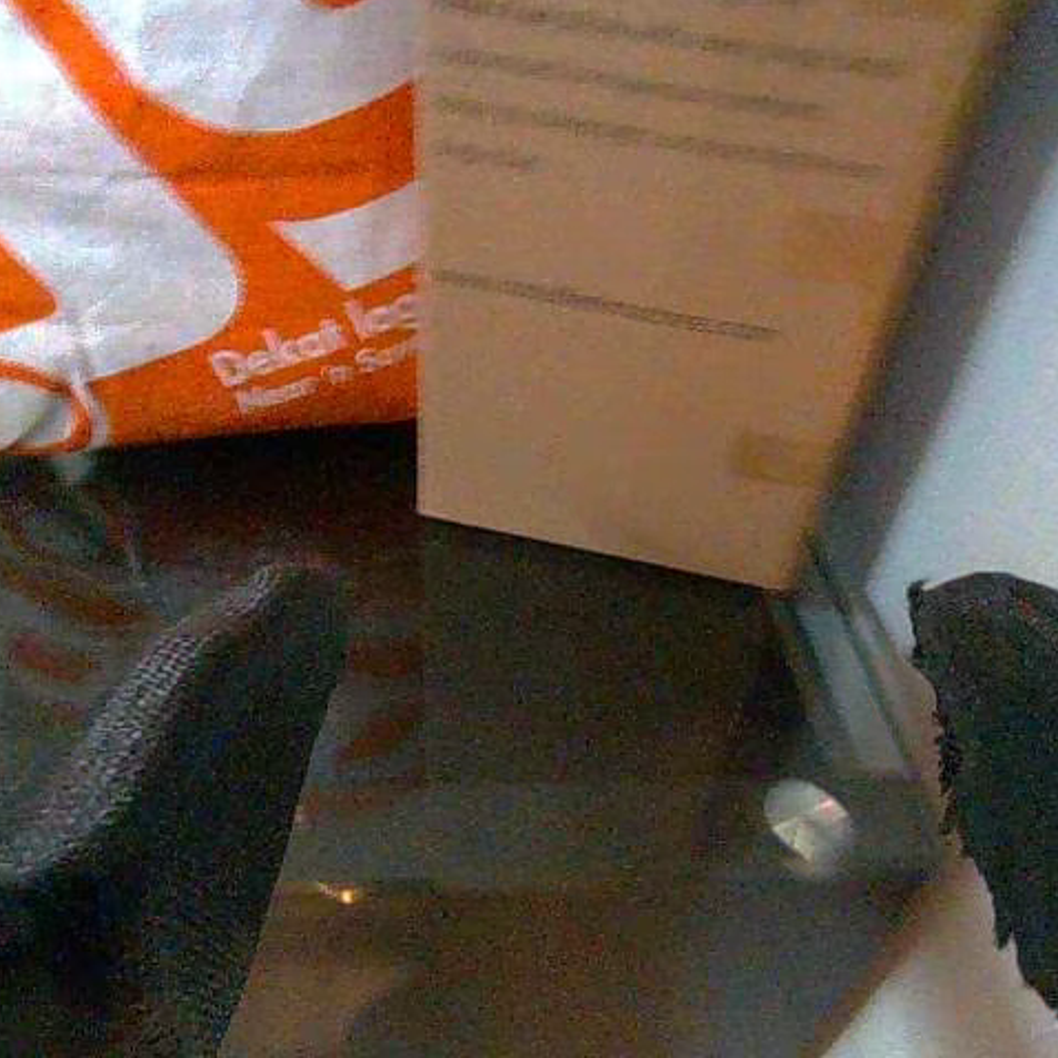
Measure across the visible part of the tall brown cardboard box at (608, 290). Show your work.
True size ~ 18.0 cm
Edges: (424, 289), (904, 293)
Size in the image = sqrt((904 - 424)**2 + (293 - 289)**2) = 480 px
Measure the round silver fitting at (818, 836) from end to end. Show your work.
True size ~ 3.5 cm
Edges: (791, 780), (835, 872)
Size in the image = sqrt((835 - 791)**2 + (872 - 780)**2) = 102 px
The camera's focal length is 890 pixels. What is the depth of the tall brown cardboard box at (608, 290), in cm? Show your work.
Depth = focal length * true size / size in the image = 890 * 18.0 / 480 = 33.4 cm
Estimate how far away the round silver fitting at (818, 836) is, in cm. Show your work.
Depth = focal length * true size / size in the image = 890 * 3.5 / 102 = 30.5 cm
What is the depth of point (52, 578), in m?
0.373
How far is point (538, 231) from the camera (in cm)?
32.3
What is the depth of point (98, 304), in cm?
36.3
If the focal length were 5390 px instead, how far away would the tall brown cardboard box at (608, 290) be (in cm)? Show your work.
Depth = focal length * true size / size in the image = 5390 * 18.0 / 480 = 202.1 cm
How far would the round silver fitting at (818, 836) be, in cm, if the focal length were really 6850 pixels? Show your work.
Depth = focal length * true size / size in the image = 6850 * 3.5 / 102 = 235.0 cm
